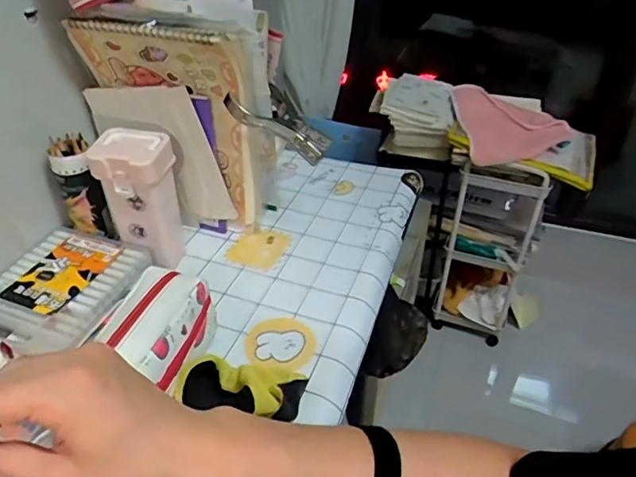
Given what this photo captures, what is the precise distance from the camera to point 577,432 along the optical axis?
1.719 meters

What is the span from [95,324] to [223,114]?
29.1 centimetres

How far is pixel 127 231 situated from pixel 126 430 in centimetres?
41.7

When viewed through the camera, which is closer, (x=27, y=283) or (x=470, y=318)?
(x=27, y=283)

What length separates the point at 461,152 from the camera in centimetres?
130.0

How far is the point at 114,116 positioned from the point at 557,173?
1.032 m

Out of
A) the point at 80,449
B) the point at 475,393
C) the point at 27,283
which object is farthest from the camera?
the point at 475,393

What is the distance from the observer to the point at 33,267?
2.036ft

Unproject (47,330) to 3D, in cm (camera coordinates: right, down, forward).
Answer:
(-28.9, 9.8, 55.5)

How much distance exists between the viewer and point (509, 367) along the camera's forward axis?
65.20 inches

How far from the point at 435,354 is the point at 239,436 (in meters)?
1.402

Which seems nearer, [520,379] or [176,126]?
[176,126]

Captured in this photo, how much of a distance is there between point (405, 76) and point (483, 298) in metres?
0.700

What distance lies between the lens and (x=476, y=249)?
1437 mm

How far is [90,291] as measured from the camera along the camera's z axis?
1.937ft

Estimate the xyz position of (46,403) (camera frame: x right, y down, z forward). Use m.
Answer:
(-0.140, 0.085, 0.268)

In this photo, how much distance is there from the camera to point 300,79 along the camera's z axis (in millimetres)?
1530

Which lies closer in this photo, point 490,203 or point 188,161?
point 188,161

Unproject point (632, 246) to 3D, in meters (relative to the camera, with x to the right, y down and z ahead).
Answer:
(1.144, 0.030, 1.888)

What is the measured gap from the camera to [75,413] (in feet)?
0.892

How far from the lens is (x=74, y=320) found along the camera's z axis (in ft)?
1.853

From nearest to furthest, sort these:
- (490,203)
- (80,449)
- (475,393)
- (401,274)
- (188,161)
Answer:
(80,449)
(188,161)
(401,274)
(490,203)
(475,393)

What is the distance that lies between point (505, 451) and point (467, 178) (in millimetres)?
1028
